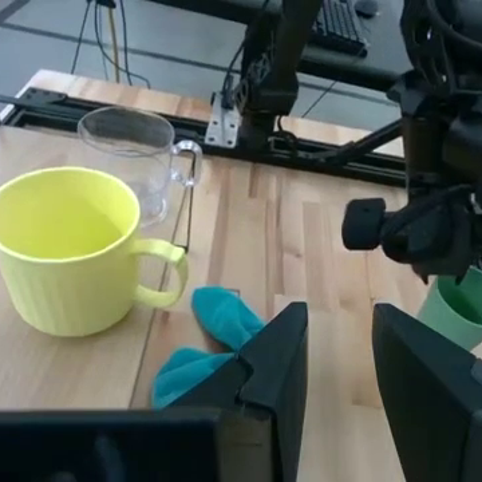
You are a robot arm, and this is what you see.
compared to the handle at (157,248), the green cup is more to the right in this shot.
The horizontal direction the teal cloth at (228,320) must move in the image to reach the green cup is right.
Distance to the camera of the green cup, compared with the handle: farther.
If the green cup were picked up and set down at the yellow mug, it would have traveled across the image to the left.
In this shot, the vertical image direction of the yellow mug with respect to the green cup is up.
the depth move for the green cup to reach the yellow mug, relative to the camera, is closer
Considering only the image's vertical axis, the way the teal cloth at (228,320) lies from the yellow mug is down.
